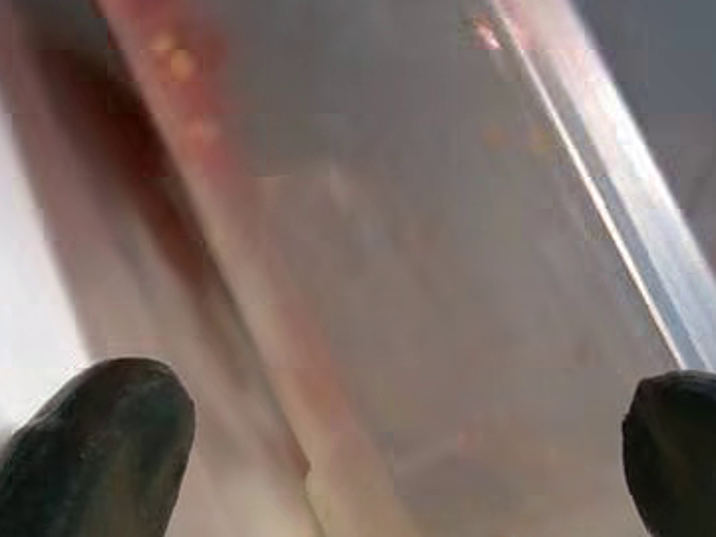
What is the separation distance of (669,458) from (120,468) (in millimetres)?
58

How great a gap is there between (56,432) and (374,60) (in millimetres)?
65

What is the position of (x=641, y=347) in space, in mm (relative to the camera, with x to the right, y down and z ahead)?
(41, 11, 118)

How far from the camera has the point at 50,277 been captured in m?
0.115

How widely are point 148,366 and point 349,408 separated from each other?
1.83 inches

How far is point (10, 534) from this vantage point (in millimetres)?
61

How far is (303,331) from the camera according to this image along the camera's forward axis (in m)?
0.126

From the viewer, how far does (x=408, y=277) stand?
0.119m

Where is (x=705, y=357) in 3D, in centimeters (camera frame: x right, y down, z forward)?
(5.9, 1.5, 13.9)

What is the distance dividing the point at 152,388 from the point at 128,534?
0.63 inches

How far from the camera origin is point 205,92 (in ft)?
0.384

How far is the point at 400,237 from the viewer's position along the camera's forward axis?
117 mm

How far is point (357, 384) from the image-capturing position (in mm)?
127

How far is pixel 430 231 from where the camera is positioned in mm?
116

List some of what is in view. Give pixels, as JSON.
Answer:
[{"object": "clear box", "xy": [390, 295]}]
